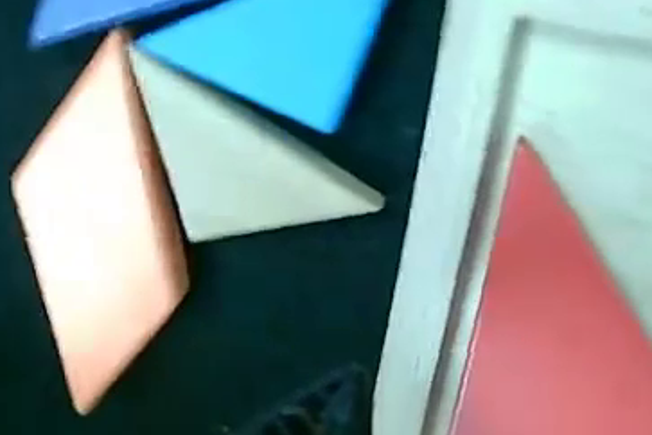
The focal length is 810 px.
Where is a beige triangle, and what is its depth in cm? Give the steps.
Pixel: (230, 168)
Opposite edges: (187, 236), (264, 117)
Size in the image = √((264 − 187)² + (236 − 117)²) = 142 px
Real size ≈ 2.6 cm
Distance from the camera = focal length × real size ÷ size in the image = 810 × 2.6 ÷ 142 = 14.8 cm
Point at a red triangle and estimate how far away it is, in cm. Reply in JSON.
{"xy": [557, 387], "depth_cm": 15.7}
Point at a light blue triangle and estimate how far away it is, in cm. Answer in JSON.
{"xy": [295, 26], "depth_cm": 13.7}
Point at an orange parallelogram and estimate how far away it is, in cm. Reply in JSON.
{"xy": [96, 232], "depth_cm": 15.4}
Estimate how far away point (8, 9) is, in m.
0.143
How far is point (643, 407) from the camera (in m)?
0.157
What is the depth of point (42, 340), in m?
0.173
